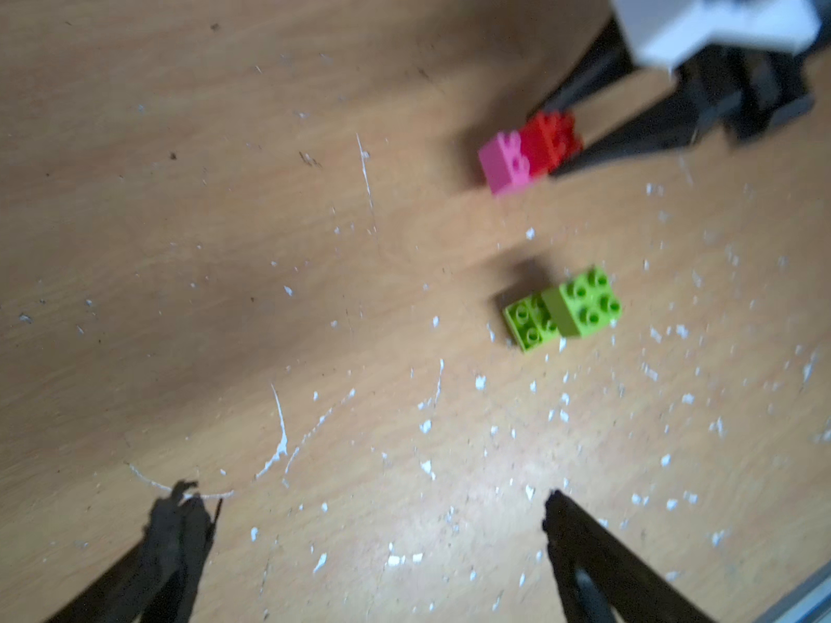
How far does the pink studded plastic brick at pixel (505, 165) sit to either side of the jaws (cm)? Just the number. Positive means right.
9.1

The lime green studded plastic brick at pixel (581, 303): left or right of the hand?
right

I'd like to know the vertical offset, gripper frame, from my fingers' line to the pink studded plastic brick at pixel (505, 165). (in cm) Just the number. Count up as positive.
6.7

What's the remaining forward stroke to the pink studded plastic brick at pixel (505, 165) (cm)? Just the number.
19.0

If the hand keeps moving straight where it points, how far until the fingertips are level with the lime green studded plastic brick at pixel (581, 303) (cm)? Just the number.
12.6

